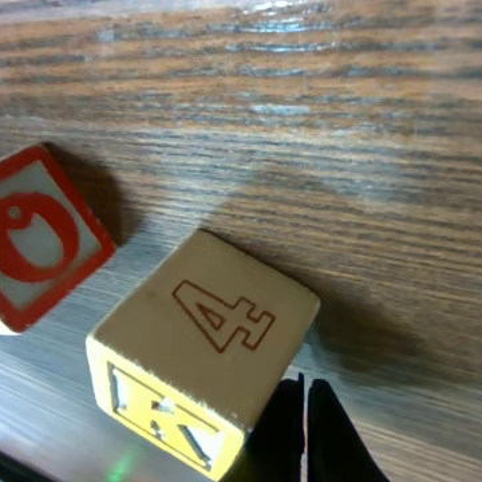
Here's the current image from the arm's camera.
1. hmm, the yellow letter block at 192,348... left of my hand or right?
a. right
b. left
b
